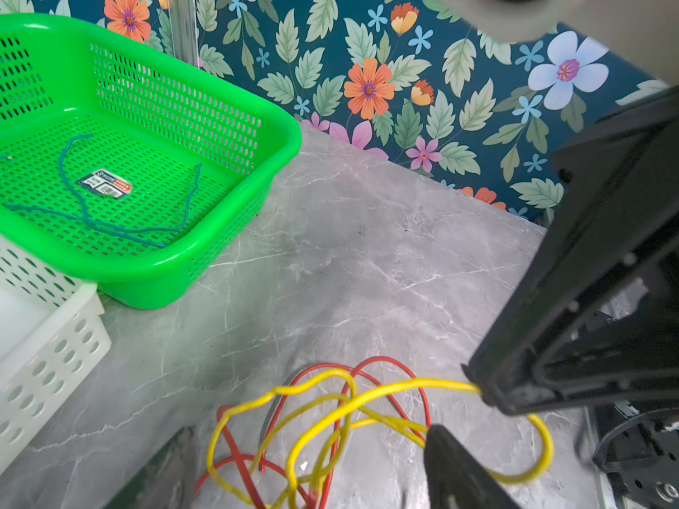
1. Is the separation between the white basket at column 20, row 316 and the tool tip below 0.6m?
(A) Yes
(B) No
A
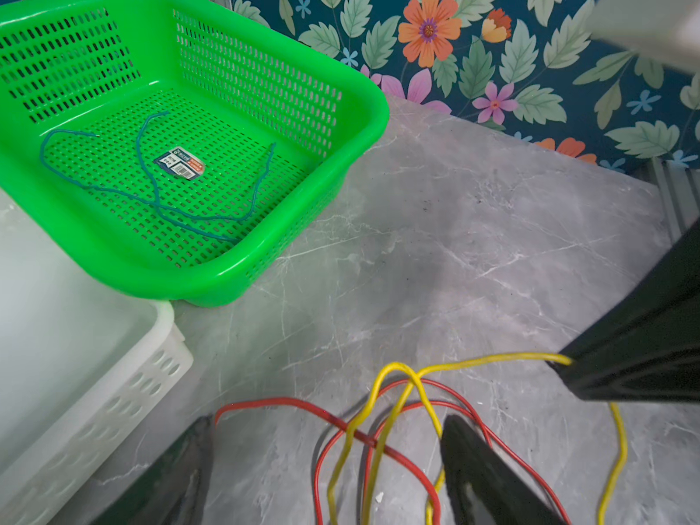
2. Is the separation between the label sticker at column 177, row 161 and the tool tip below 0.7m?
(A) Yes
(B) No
A
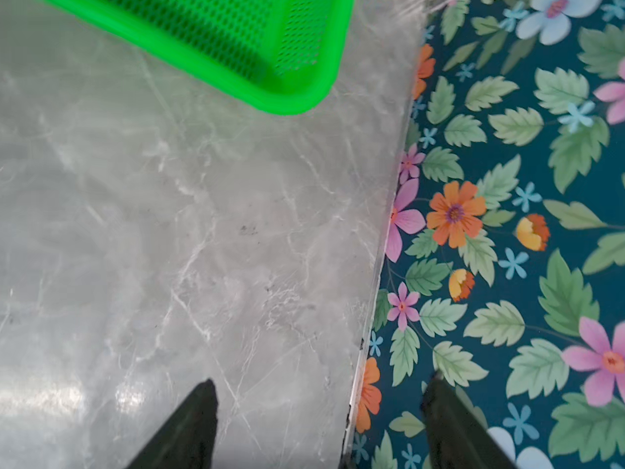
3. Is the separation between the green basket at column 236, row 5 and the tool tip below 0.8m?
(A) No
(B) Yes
B
